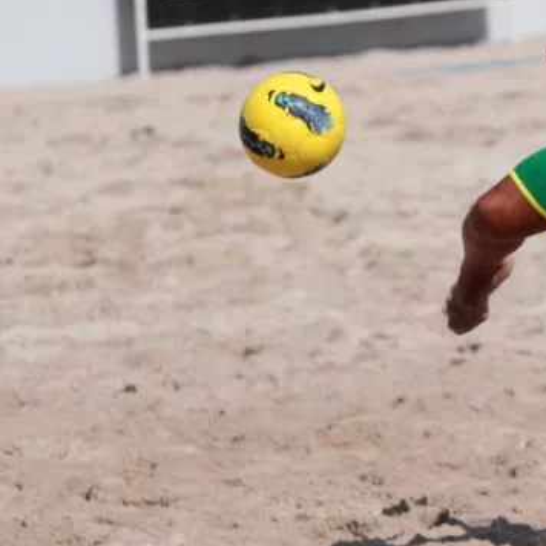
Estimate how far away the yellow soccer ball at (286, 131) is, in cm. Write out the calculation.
Edges: (238, 124), (346, 124)
Actual size ~ 29.0 cm
Apparent size = 346 - 238 = 108 px
Focal length ~ 3670 px
Distance = focal length * actual size / apparent size = 3670 * 29.0 / 108 = 985.5 cm
